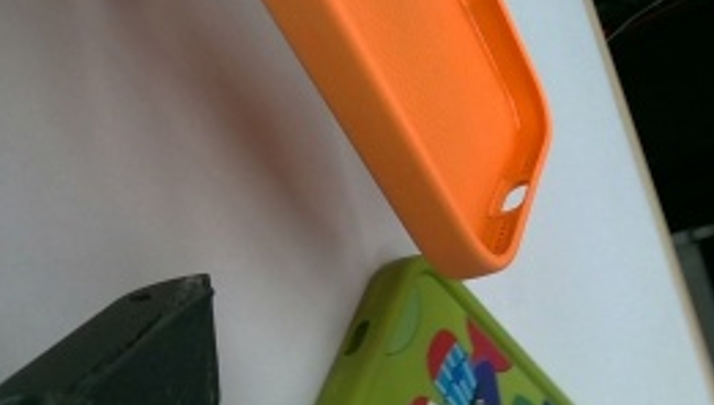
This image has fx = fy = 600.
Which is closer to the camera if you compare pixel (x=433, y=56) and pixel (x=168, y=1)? Pixel (x=433, y=56) sits closer.
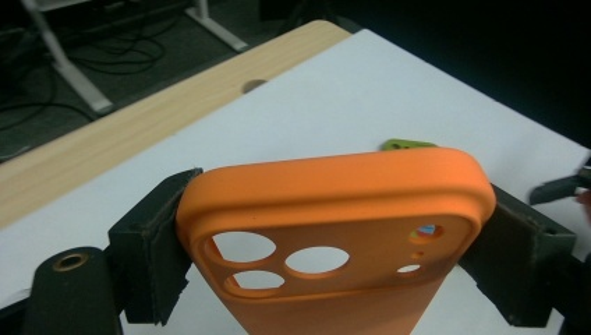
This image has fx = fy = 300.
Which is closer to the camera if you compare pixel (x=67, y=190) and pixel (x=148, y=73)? Pixel (x=67, y=190) sits closer.
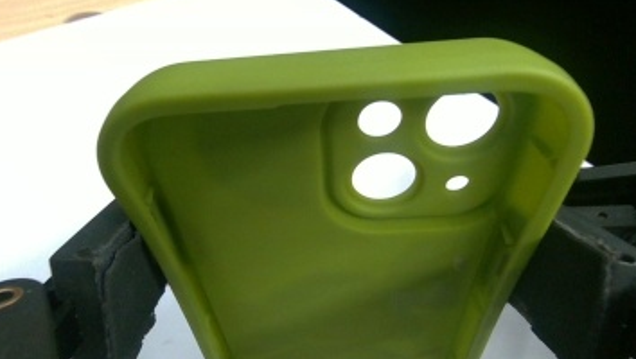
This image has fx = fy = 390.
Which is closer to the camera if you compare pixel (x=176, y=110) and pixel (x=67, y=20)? Pixel (x=176, y=110) sits closer.
